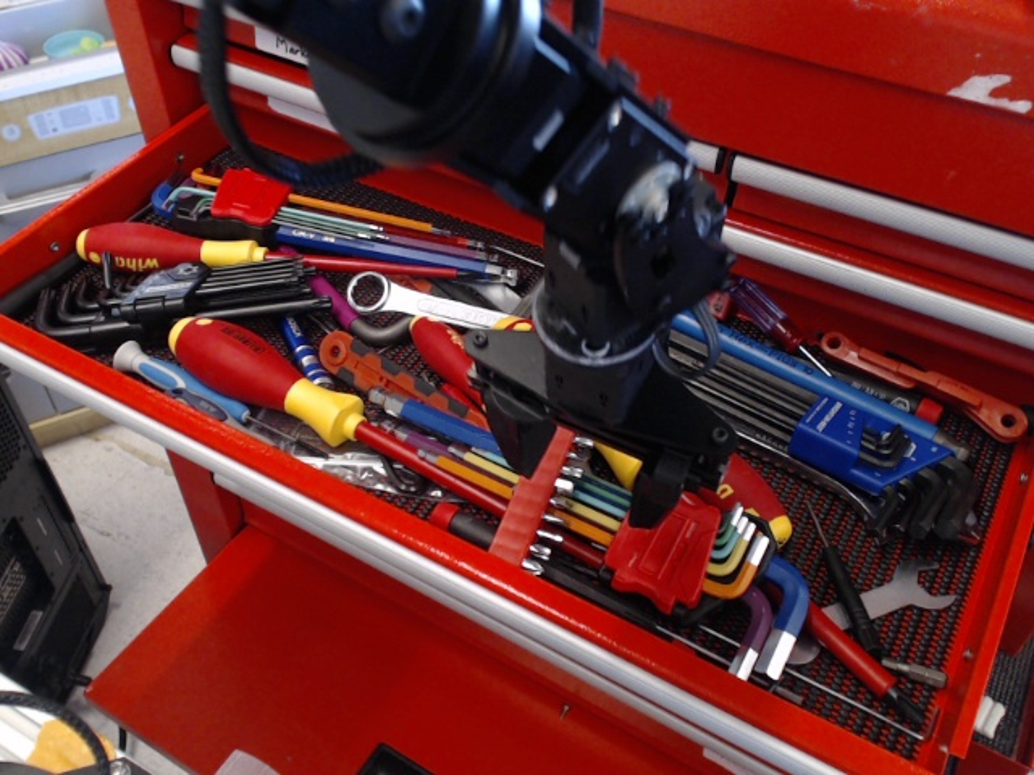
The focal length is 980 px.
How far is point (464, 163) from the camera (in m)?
0.201
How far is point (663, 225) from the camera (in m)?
0.240
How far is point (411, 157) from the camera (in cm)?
17.6
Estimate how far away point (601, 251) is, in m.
0.266
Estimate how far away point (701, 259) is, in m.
0.267
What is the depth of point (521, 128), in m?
0.201
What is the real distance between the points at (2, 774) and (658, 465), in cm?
21.3
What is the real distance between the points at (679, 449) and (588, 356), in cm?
6.4
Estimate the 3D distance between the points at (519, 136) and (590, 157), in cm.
1.9
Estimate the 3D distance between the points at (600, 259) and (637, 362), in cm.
5.9
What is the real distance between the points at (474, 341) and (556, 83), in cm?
15.7
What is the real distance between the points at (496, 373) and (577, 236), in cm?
9.5
